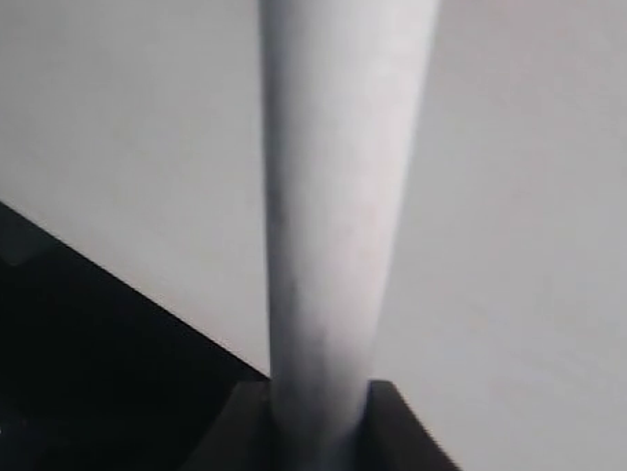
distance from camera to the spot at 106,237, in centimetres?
33.8 cm

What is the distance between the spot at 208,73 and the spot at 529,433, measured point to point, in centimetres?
21.3 cm

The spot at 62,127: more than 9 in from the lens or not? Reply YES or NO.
YES

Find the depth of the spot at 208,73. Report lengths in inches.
12.5 in

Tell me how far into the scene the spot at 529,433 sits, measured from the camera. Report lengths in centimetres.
28.6 cm

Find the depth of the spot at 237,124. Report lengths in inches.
12.4 in

